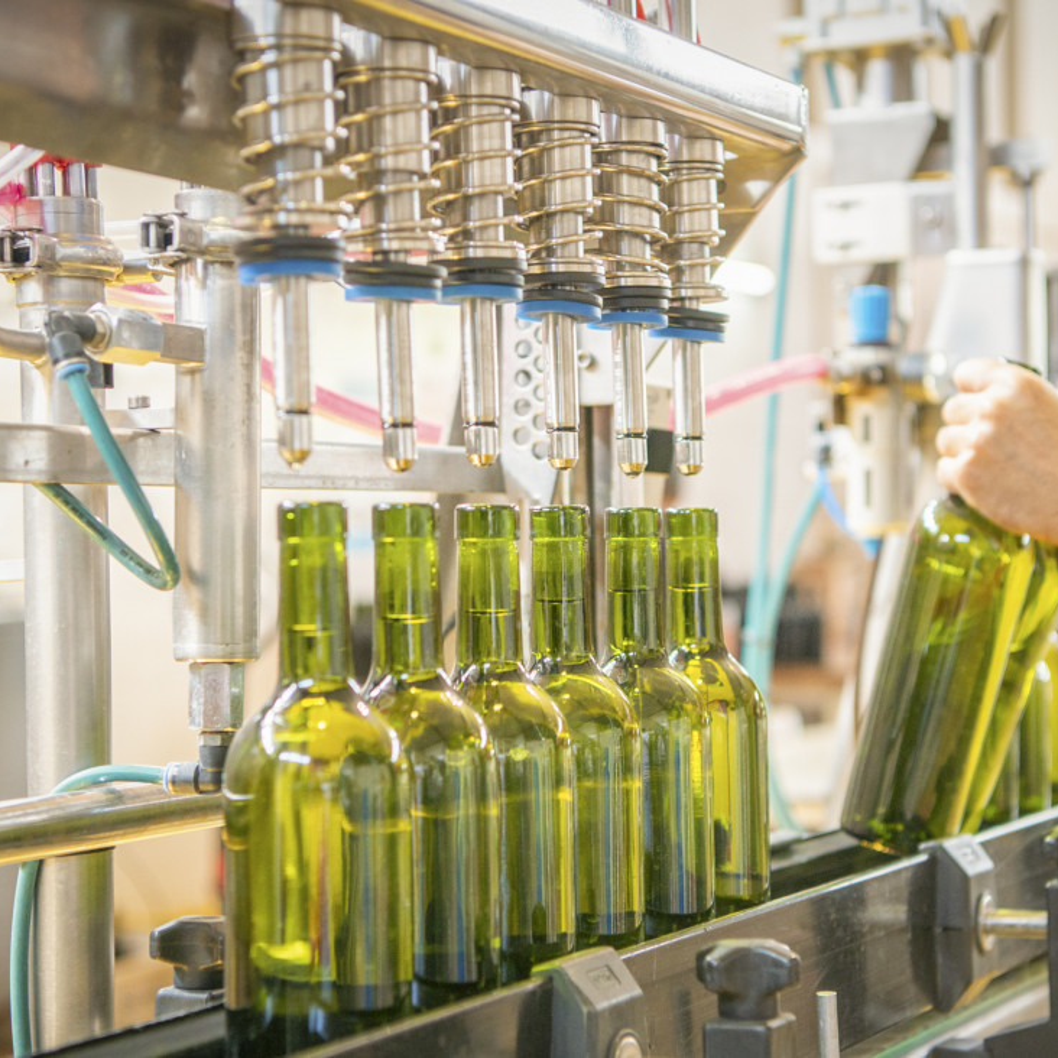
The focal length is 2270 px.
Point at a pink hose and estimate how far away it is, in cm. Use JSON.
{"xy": [351, 409], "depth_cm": 183.4}
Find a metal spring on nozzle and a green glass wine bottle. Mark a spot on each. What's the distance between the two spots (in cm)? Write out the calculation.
Metal spring on nozzle: at (291, 125), depth ≈ 122.5 cm
Green glass wine bottle: at (434, 765), depth ≈ 128.1 cm
Difference in the image plane ≈ 35.8 cm
Depth difference = 128.1 − 122.5 = 5.6 cm
Straight-line distance = √(difference in the image plane² + depth difference²) = √(35.8² + 5.6²) = 36.2 cm
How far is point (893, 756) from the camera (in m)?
1.701
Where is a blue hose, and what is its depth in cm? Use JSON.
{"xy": [125, 483], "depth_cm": 134.1}
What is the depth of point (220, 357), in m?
1.468
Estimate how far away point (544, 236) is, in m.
1.380
